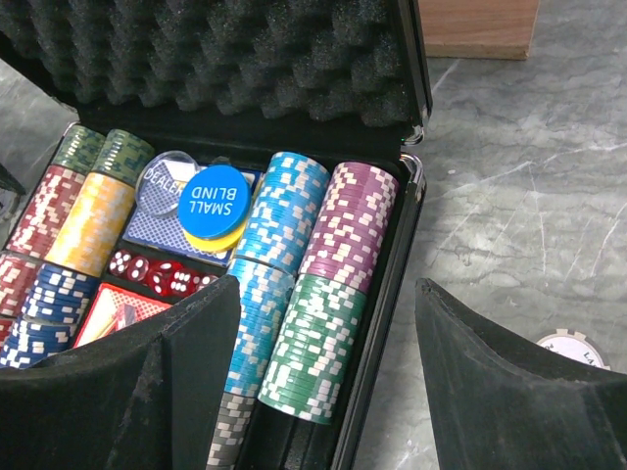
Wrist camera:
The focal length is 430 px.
From where the picture was taken, the point at 123,419 is about 7.3 centimetres away.
The point at 352,364 lies at roughly 21.7 centimetres from the camera.
The real-world distance between the point at 352,364 and the point at 342,382 is approximately 1.0 centimetres.
